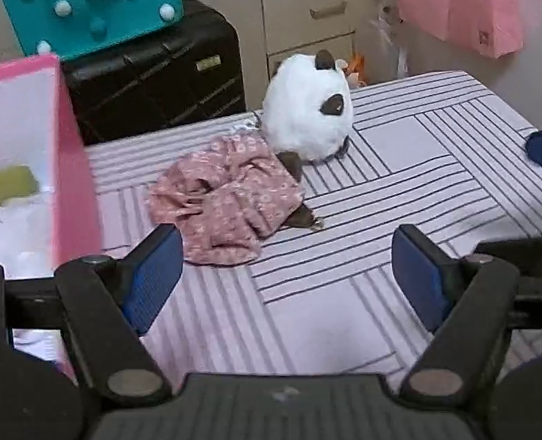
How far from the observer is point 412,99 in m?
0.45

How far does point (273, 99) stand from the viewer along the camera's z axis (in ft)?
1.21

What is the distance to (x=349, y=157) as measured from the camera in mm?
400

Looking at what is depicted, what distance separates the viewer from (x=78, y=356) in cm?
7.5

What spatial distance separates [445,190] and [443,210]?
22mm

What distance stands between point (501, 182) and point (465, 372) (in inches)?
13.27

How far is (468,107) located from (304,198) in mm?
189

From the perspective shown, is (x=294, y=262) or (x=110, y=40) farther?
(x=110, y=40)

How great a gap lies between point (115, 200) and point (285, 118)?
14.1 cm

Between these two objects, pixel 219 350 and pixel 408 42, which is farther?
pixel 408 42

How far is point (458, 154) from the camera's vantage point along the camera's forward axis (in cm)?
39.1

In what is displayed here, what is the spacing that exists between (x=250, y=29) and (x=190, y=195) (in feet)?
3.03

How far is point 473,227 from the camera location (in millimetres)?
335

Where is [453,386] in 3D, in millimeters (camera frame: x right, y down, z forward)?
(23, 23, 63)

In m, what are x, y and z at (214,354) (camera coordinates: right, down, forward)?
(-0.032, 0.077, 0.283)

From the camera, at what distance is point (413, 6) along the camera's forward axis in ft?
3.27

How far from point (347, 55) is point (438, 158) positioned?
1.00 meters

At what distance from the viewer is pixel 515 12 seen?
0.80 m

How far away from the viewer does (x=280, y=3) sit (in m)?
1.13

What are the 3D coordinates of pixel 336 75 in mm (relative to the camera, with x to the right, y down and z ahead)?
(49, -106, 367)

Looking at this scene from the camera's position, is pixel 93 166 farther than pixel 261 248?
Yes

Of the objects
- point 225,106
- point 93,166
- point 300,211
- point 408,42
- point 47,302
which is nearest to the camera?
point 47,302

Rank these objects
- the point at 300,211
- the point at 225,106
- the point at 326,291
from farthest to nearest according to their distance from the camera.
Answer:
the point at 225,106, the point at 300,211, the point at 326,291
